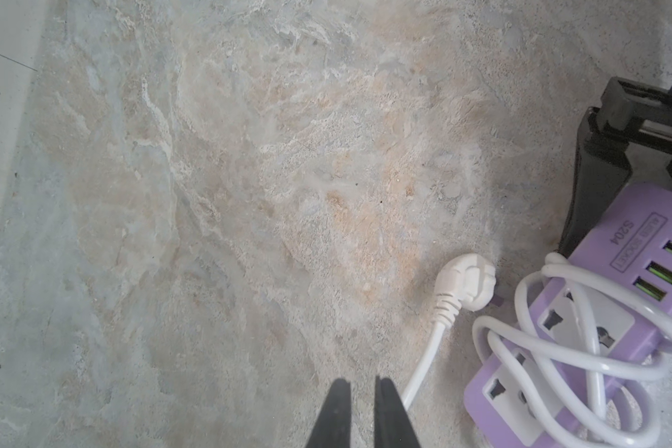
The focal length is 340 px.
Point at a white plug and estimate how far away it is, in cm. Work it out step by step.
Location: (467, 277)
Edges: (436, 302), (495, 267)
Size in the image = sqrt((495 - 436)^2 + (302 - 267)^2) = 69 px
Physical size: about 4.6 cm
Depth = focal length * physical size / size in the image = 340 * 4.6 / 69 = 22.7 cm
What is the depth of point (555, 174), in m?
0.241
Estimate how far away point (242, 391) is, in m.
0.272
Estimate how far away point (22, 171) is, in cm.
37.2
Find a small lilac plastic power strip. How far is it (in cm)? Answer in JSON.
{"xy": [649, 218], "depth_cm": 16.3}
